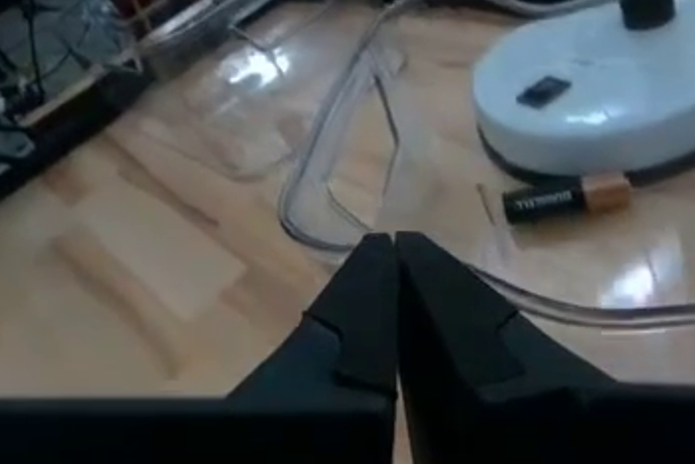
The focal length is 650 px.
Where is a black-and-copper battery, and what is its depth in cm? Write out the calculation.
Location: (596, 194)
Edge pixels: (505, 207), (629, 189)
Apparent span = √((629 - 505)² + (207 - 189)²) = 125 px
Physical span ≈ 4.9 cm
Distance = focal length · physical span / apparent span = 650 · 4.9 / 125 = 25.5 cm
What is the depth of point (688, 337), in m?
0.208
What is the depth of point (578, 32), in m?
0.324
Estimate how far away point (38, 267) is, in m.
0.422
